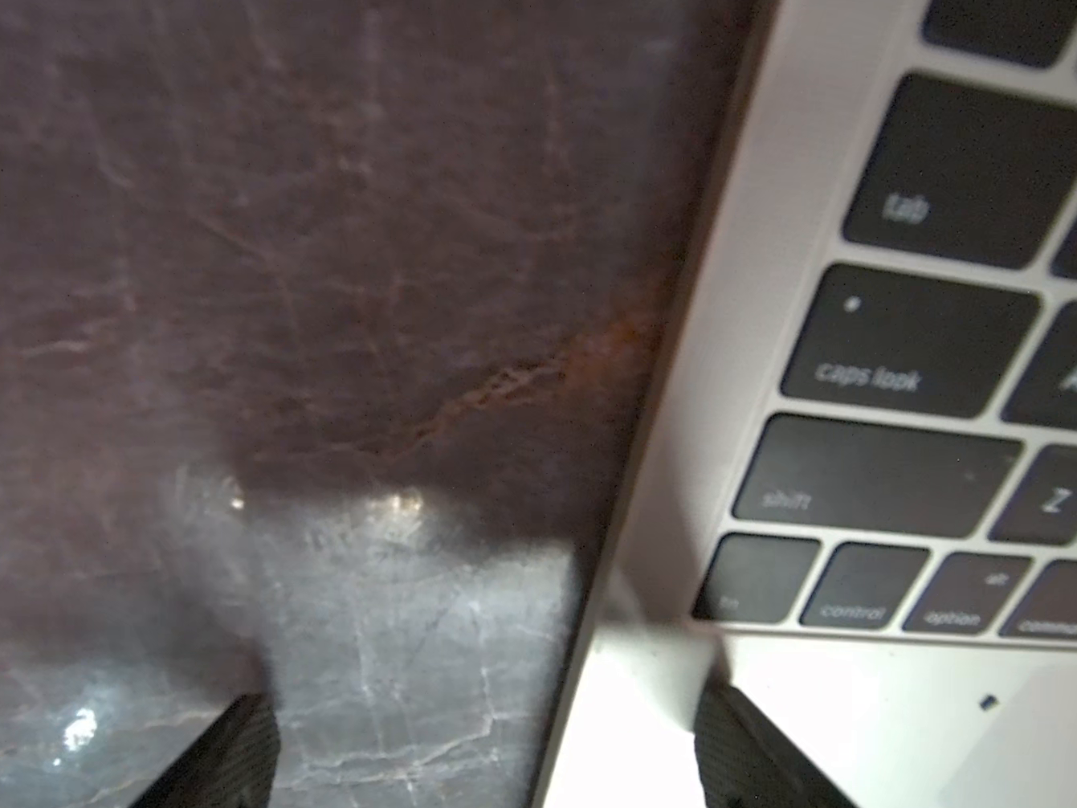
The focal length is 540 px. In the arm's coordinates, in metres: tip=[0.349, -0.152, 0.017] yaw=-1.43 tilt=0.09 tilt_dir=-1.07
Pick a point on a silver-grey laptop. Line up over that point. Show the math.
Silver-grey laptop: at (939, 520)
Where the gripper would land: (484, 683)
Offset right in the picture ≈ 0.069 m
Offset up in the picture ≈ 0.037 m
Picture right, in the arm's axes = (cos(yaw), sin(yaw)) = (cos(-1.43), sin(-1.43)) = (0.140, -0.990)
Picture up, in the arm's axes = (-sin(yaw), cos(yaw)) = (0.990, 0.140)
Move = offset right · picture right + offset up · picture up = 0.069 · (0.140, -0.990) + 0.037 · (0.990, 0.140) = (0.046, -0.063) m
Goal = tip + move = (0.349, -0.152) + (0.046, -0.063) = (0.395, -0.215) m
Distance to move = √(0.046² + (-0.063)²) = 0.078 m
Lined up before moving (within 0.02 m)? 0.078 ≥ 0.02, so no
